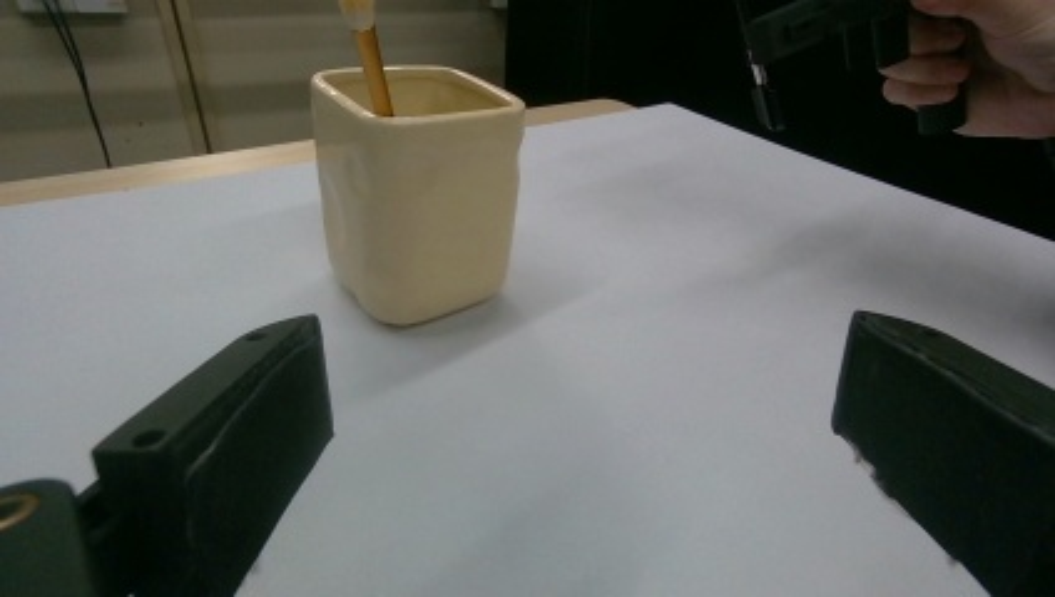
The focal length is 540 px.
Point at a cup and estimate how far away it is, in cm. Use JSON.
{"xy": [419, 167], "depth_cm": 22.5}
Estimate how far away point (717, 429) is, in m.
0.248
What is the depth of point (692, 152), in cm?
55.6
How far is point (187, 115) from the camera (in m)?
1.265
